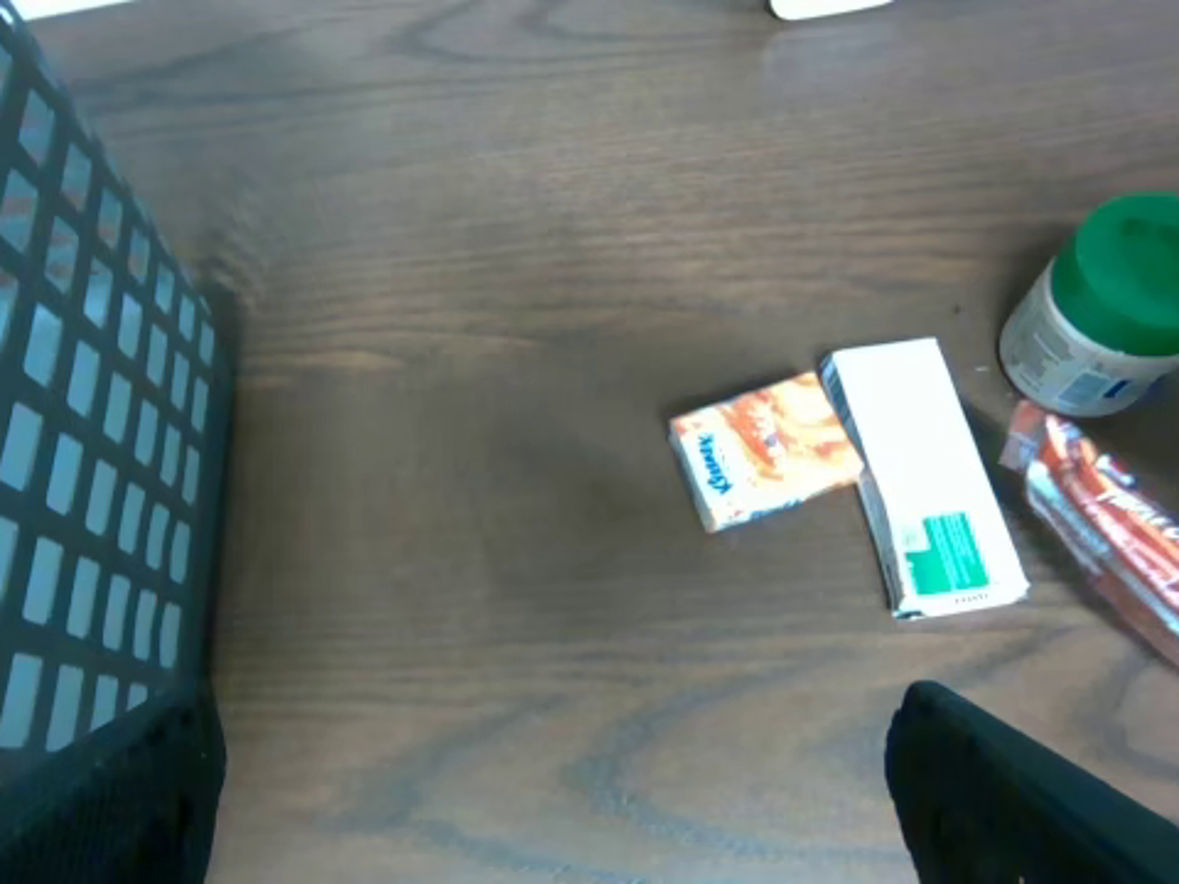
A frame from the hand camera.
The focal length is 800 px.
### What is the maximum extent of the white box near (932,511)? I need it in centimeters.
About 12.4 cm.

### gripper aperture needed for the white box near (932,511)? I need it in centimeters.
I'd say 5.3 cm.

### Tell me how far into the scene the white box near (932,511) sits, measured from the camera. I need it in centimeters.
It's about 34.6 cm away.

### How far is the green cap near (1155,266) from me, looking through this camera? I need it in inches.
Around 12.4 in.

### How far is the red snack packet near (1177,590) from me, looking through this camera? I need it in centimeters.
Its depth is about 30.9 cm.

